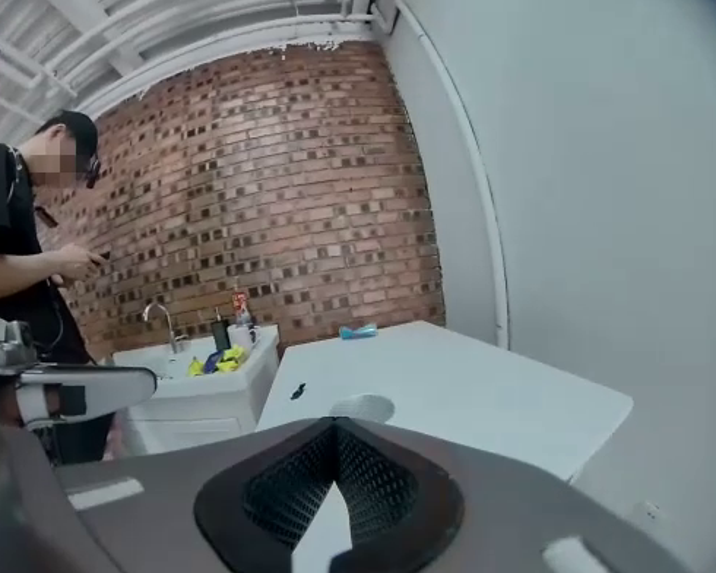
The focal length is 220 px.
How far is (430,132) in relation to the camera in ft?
3.00

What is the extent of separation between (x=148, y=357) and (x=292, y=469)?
1.22 meters

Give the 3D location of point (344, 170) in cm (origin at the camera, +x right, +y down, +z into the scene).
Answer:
(-5.8, -55.5, 99.6)

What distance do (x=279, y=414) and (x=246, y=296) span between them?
2.322ft

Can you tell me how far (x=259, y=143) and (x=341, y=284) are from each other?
800mm

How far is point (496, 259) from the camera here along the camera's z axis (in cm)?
69.2

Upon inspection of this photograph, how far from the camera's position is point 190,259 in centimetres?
87.5

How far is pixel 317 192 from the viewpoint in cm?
97.8

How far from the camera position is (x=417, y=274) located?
1065 millimetres

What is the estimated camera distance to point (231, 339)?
2.470 ft

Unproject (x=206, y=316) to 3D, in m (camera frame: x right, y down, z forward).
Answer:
(-0.717, 0.131, 0.894)

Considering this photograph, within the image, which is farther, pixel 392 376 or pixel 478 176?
pixel 478 176

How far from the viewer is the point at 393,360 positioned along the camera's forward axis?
571mm

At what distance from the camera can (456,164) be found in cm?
81.8

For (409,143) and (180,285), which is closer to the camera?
(180,285)

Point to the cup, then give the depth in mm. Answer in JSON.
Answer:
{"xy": [238, 335], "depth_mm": 759}

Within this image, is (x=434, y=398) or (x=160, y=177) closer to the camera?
(x=434, y=398)

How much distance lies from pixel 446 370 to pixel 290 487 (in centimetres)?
48.0
